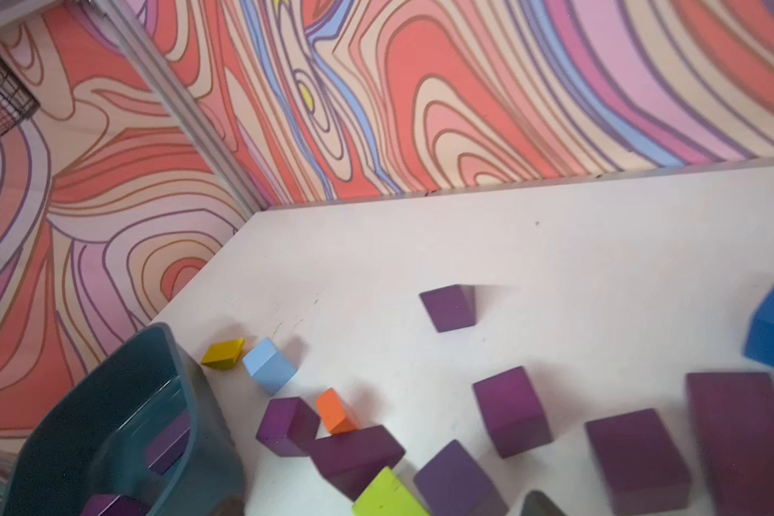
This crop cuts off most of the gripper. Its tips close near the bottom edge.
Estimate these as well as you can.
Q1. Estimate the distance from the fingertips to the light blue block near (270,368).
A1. 0.247 m

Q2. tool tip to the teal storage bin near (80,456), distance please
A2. 0.423 m

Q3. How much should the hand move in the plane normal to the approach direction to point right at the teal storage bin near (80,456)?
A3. left: 0.307 m / down: 0.207 m

